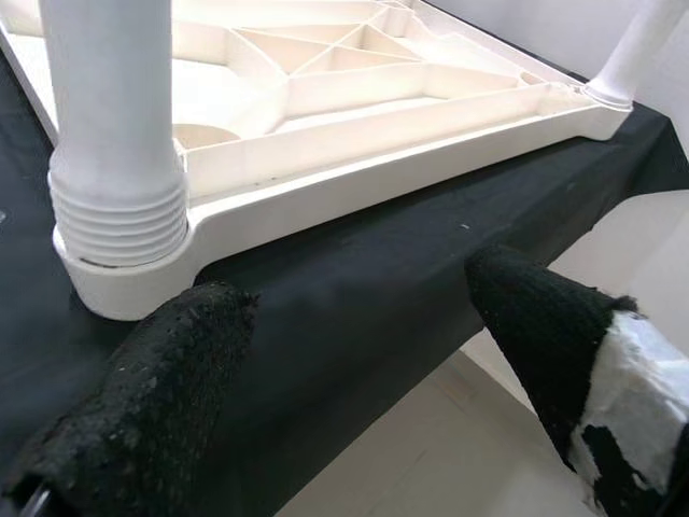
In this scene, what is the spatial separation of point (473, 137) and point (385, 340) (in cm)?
15.4

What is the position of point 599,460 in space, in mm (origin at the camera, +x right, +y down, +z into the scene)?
(38, 31, 67)

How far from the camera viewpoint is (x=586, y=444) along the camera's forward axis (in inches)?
2.69

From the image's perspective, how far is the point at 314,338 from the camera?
19.8 cm

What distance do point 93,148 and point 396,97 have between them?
0.305 meters

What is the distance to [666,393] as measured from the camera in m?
0.056

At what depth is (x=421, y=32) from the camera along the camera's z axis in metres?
0.544

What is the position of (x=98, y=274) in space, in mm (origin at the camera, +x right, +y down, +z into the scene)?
(-85, 5, 148)

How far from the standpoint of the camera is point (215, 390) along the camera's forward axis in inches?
3.25

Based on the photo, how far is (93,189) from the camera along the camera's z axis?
131 mm

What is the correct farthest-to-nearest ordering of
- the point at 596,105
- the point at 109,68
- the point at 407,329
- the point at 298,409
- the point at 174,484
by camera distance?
the point at 596,105 → the point at 407,329 → the point at 298,409 → the point at 109,68 → the point at 174,484

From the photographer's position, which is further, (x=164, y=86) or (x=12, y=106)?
(x=12, y=106)

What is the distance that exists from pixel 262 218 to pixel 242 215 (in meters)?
0.012

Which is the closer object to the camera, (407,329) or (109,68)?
(109,68)

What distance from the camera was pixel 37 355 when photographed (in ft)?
0.533

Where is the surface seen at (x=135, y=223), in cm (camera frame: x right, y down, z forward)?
(-6.9, -1.2, 14.0)

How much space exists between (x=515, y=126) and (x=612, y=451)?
30.0 cm

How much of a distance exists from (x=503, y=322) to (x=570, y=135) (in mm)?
403

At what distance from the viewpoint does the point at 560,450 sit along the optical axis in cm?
7.4

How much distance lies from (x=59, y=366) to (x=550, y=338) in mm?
168

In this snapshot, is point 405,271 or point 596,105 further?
point 596,105

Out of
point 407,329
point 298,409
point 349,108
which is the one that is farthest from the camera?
point 349,108

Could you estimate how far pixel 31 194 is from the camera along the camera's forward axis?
0.219m
